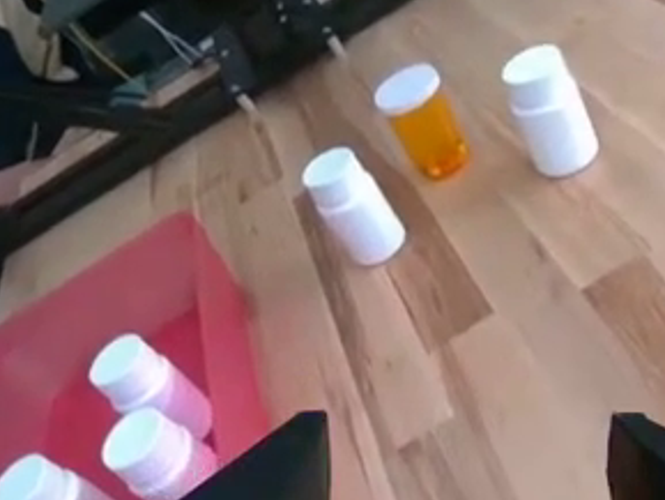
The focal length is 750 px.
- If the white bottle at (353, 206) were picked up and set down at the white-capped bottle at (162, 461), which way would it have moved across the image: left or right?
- left
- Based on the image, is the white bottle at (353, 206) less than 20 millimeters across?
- no
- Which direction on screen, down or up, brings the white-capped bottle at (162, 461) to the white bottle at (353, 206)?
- up
